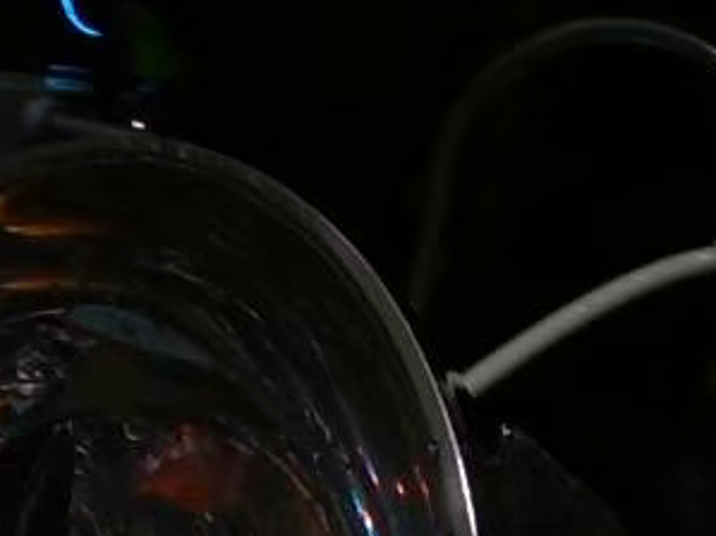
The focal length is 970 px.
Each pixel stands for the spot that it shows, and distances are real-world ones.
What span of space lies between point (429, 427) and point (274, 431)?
0.04 metres

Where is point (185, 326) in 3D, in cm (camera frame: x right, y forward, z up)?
(-2.7, 14.7, -0.9)

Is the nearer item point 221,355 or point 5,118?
point 221,355

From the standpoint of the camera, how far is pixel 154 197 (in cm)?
13.9

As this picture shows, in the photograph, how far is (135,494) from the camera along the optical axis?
150 millimetres

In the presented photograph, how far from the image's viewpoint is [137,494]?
0.15 meters

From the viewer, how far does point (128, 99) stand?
1.530ft

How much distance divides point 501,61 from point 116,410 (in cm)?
37.5

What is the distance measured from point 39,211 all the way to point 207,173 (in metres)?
0.04

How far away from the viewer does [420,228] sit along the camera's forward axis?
51.6 centimetres

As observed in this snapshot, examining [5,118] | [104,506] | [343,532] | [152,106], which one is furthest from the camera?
[152,106]

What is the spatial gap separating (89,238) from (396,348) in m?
0.06

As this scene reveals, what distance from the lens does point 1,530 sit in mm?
82

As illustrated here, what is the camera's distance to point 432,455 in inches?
3.98

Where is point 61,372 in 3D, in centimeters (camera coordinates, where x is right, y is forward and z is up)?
(-5.0, 15.9, -1.8)

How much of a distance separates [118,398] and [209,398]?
0.02m

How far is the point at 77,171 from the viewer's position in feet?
0.48

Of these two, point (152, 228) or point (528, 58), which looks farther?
point (528, 58)

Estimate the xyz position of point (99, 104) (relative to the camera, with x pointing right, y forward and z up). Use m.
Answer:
(-0.114, 0.417, 0.073)

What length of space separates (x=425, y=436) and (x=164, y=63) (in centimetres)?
40.8

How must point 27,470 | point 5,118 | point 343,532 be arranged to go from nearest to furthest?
1. point 27,470
2. point 343,532
3. point 5,118

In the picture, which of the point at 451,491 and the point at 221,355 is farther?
the point at 221,355

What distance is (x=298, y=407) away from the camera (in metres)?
0.13
